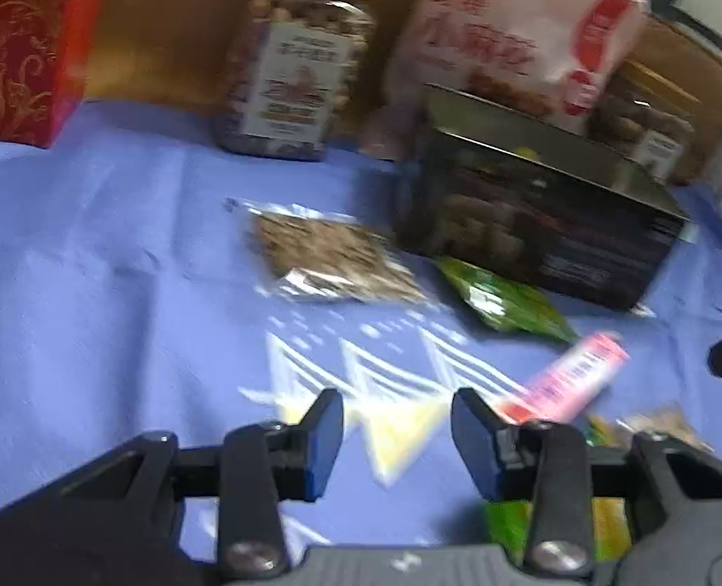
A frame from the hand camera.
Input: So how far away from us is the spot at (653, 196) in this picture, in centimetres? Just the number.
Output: 35
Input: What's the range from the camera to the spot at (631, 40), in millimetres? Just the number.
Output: 417
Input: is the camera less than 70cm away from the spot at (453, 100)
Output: yes
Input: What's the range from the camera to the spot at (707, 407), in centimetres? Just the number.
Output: 29
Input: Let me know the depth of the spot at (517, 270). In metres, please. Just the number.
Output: 0.34
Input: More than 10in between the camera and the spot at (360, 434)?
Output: no
